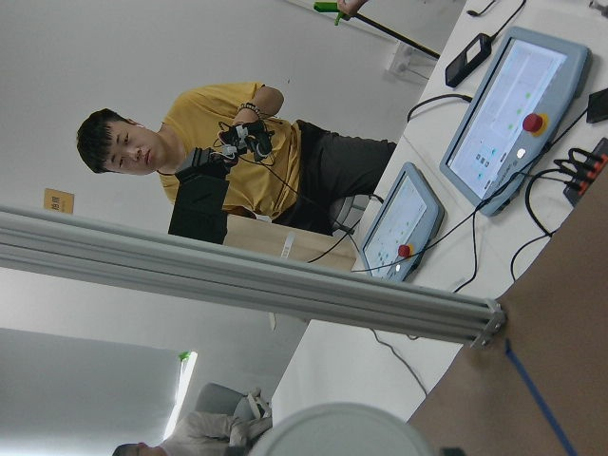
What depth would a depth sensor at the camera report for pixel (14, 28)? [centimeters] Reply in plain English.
Its depth is about 200.5 cm.
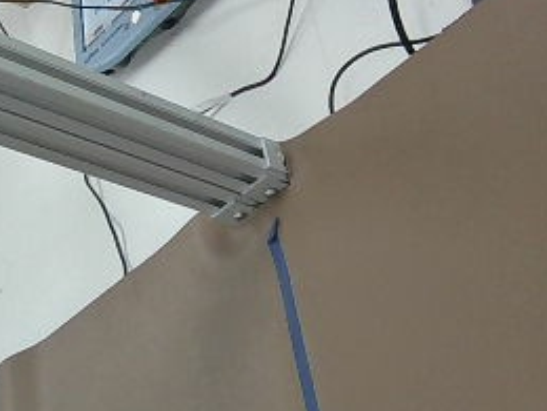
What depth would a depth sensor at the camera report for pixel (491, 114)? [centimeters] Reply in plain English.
Its depth is about 56.7 cm.
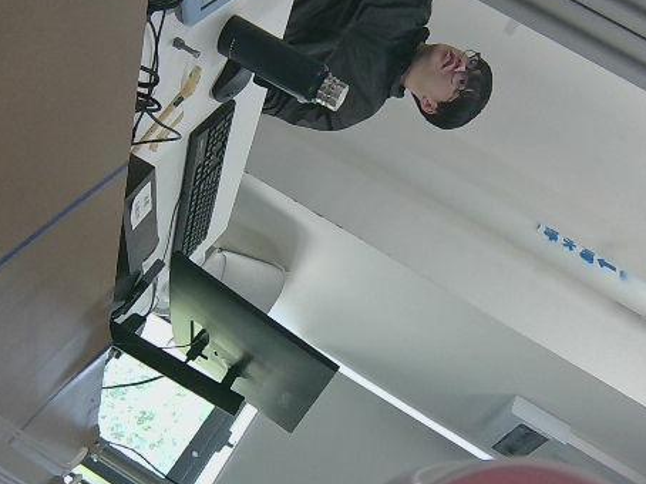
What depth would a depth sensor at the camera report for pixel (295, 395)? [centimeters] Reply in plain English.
Its depth is about 117.8 cm.
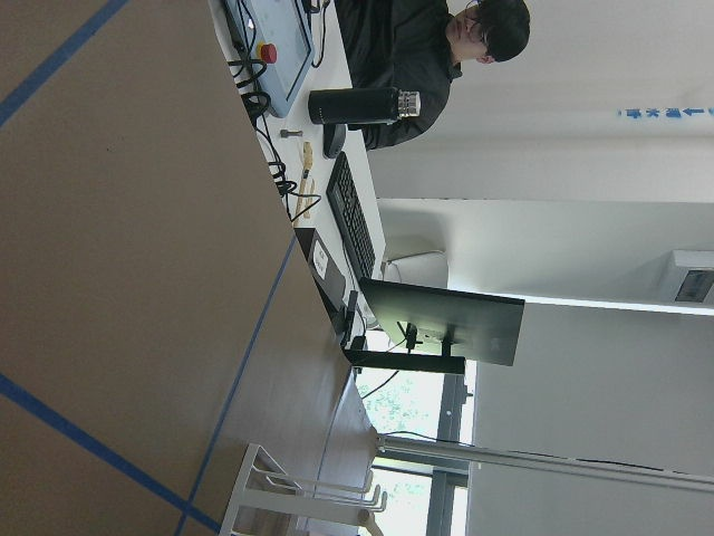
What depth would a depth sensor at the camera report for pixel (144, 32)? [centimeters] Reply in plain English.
Its depth is about 44.5 cm.
